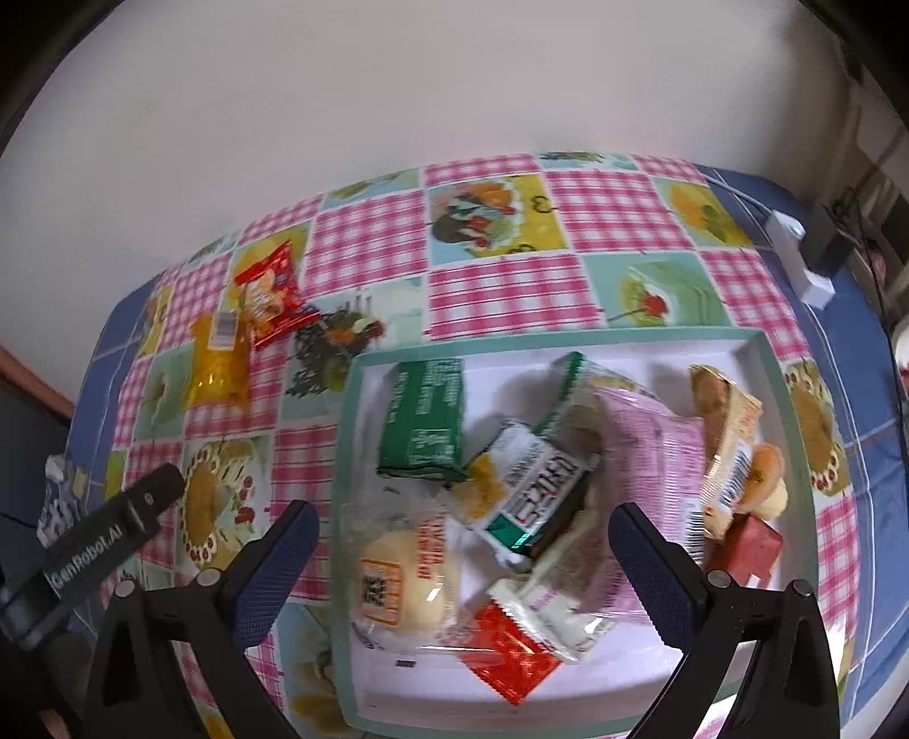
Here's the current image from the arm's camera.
1. If the photo were rotated 180 degrees, would the red sachet at 508,659 be to the right or left of the pink pack at 664,448?
right
2. Suppose the pink pack at 664,448 is pushed on its right side, camera view. Does it slide toward the red sachet at 508,659?
yes
3. If you rotated this photo by 180 degrees, would the round bun pack at 407,579 be the lower of the two, compared with the green pack at 423,424?
no
4. Turn the image a quarter turn counterclockwise. Which of the green pack at 423,424 or the round bun pack at 407,579 would then be further right?
the round bun pack
